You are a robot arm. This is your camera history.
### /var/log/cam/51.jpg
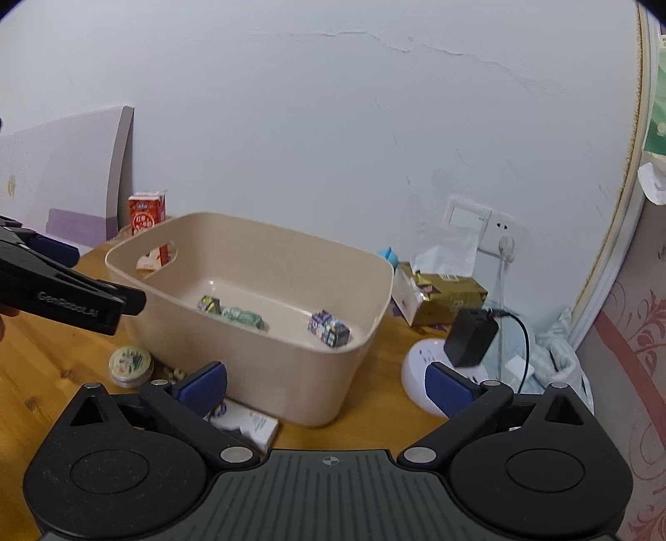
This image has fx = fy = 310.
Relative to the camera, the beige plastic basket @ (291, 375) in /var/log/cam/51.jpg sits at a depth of 23cm.
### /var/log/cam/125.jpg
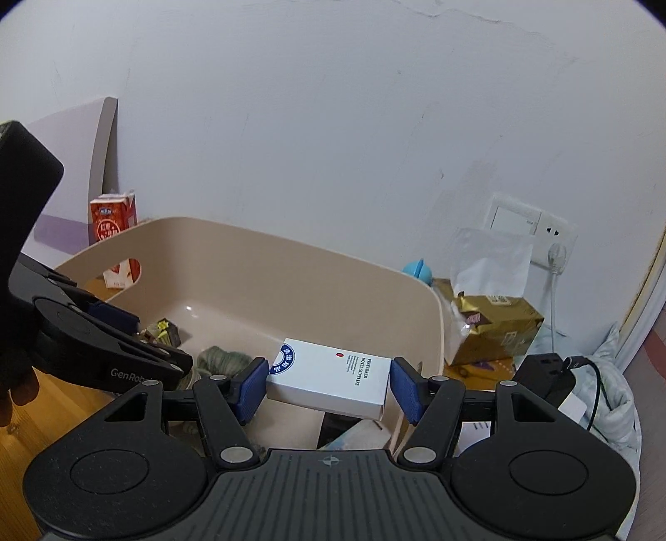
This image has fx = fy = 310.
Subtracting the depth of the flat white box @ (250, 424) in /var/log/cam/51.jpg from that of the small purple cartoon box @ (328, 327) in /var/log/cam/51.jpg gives 13cm.
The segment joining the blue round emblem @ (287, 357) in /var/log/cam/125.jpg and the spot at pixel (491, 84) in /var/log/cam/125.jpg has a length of 47cm.
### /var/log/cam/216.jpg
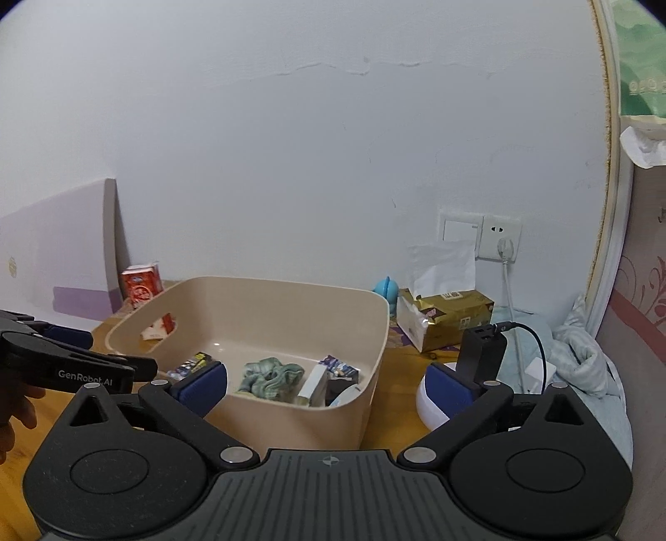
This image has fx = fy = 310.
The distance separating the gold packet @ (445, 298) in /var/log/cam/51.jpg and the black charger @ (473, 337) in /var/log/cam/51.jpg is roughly 13cm.
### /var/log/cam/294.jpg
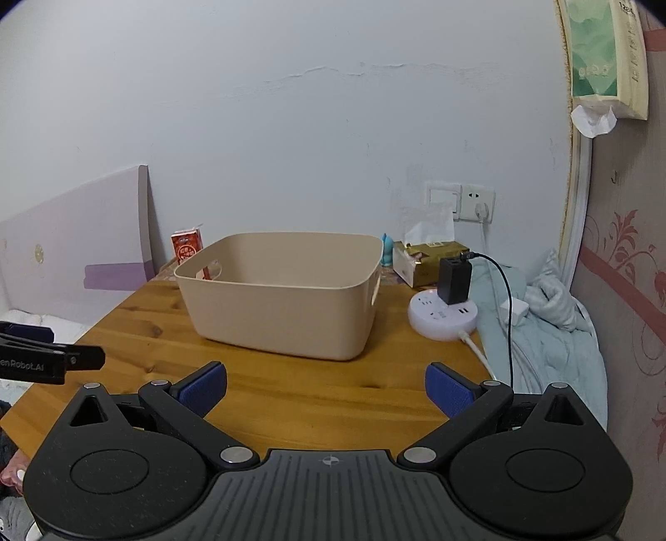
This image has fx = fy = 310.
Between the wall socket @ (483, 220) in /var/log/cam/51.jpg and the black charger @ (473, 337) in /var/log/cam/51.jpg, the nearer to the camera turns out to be the black charger.
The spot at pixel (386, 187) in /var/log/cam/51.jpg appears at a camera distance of 58cm.
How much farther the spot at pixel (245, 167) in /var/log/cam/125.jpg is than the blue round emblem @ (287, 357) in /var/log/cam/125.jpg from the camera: 36cm.
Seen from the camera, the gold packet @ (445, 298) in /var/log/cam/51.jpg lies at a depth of 45cm.
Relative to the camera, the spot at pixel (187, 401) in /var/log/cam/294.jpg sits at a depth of 9cm.
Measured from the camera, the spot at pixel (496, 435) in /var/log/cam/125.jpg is 6cm away.
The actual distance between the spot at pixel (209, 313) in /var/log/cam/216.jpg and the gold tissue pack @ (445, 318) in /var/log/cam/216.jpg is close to 35cm.
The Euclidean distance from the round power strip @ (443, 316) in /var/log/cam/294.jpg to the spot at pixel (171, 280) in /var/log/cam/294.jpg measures 62cm.
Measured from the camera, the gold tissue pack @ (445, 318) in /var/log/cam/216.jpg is 43cm away.
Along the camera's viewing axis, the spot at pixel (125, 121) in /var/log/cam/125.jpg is 50cm out.
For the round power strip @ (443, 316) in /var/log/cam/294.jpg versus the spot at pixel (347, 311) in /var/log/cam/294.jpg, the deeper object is the round power strip @ (443, 316) in /var/log/cam/294.jpg.
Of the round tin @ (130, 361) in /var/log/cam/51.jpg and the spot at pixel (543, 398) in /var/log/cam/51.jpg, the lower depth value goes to the spot at pixel (543, 398) in /var/log/cam/51.jpg.
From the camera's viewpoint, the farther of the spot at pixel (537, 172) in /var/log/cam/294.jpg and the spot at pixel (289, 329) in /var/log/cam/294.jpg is the spot at pixel (537, 172) in /var/log/cam/294.jpg.
